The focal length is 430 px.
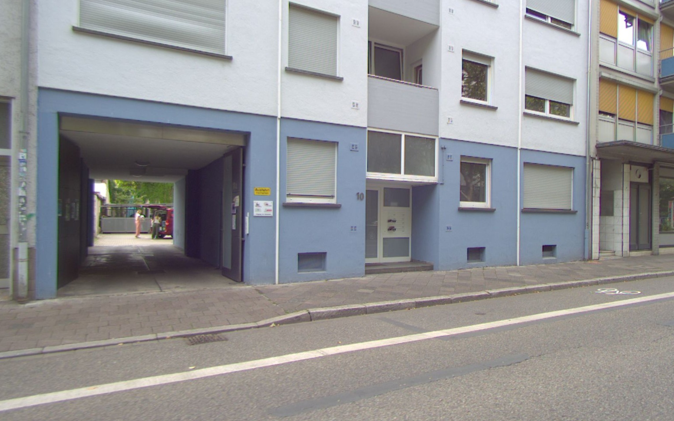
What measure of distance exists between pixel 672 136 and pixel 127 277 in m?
18.5

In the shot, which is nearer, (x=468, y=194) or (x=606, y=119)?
(x=468, y=194)

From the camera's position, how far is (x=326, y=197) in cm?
972

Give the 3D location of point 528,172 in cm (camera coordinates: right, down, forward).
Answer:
(584, -113, 1276)

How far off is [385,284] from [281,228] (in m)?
2.46

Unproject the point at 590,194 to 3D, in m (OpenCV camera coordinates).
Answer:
(8.56, -0.51, 13.99)

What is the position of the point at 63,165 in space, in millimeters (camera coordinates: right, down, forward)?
(-5321, -841, 8650)

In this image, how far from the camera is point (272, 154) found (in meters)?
9.00

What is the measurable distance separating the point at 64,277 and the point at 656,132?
19.6 metres

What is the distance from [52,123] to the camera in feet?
24.1

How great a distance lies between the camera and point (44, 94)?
7.26 metres

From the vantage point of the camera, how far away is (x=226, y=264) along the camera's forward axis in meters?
9.72

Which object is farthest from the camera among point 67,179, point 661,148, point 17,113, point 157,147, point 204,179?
point 661,148

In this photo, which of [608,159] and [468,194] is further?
[608,159]

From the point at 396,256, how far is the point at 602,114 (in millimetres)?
9377

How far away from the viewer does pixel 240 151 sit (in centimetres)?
920

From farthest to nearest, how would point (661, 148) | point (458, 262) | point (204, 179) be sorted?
point (661, 148) > point (204, 179) > point (458, 262)

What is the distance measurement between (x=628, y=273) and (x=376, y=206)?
6987 mm

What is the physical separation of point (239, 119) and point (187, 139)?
1342 mm

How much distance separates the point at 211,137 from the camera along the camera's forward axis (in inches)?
345

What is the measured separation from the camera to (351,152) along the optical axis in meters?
9.83

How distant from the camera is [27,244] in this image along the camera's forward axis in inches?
281

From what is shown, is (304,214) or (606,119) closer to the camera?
(304,214)
